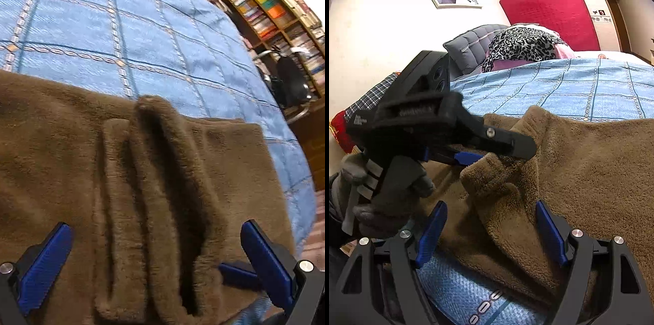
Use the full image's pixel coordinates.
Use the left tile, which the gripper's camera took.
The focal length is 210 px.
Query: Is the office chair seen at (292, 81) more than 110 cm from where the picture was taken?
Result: Yes
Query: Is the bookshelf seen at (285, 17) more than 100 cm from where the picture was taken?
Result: Yes
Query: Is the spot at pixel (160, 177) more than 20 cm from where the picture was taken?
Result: No
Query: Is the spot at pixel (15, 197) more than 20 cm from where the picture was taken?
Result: No
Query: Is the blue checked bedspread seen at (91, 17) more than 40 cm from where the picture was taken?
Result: No
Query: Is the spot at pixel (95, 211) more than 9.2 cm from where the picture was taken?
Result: Yes
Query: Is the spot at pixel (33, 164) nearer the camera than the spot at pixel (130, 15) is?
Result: Yes
